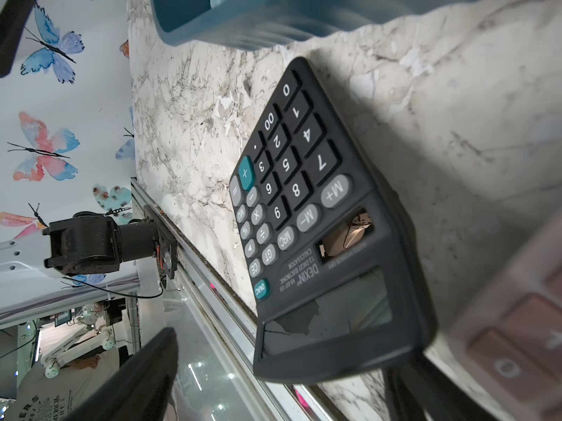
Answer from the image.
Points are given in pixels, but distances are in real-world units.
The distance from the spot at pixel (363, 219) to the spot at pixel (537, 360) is 62 mm.
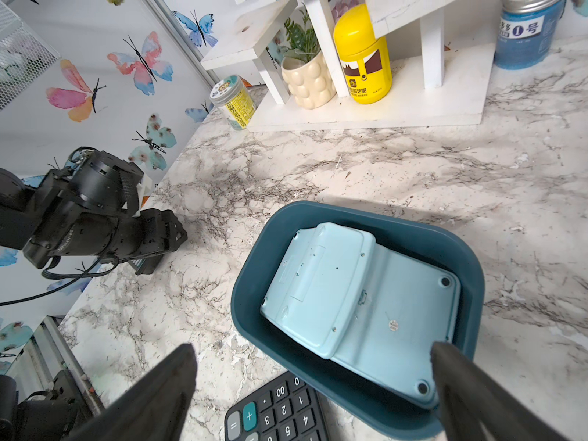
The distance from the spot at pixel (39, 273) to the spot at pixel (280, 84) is 680 mm.
